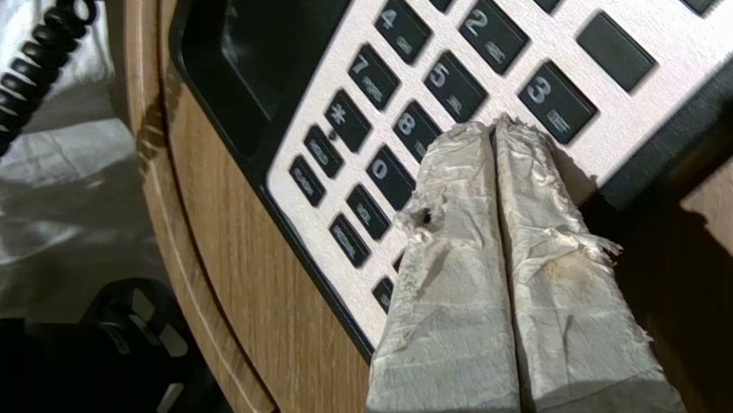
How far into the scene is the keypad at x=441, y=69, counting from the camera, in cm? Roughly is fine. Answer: 13cm
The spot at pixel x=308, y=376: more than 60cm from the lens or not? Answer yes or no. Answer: No
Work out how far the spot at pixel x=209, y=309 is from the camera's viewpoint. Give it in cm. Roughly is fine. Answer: 27cm
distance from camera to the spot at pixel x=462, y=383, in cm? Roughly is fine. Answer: 7cm
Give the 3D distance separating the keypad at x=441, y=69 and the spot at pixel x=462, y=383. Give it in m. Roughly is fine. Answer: 0.08m
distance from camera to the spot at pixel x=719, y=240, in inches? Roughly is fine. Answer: 5in
